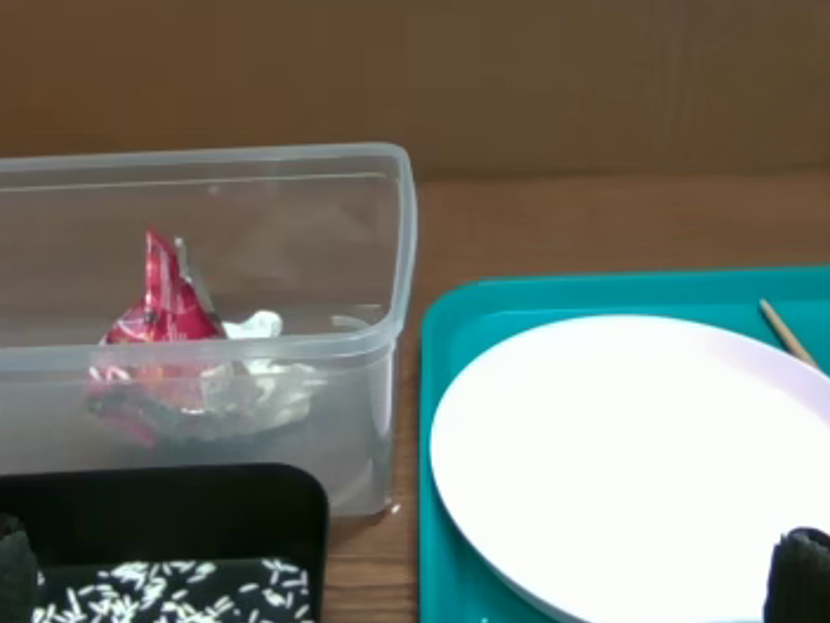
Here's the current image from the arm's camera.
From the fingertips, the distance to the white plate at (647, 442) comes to 268 mm.
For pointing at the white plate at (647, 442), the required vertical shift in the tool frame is down.
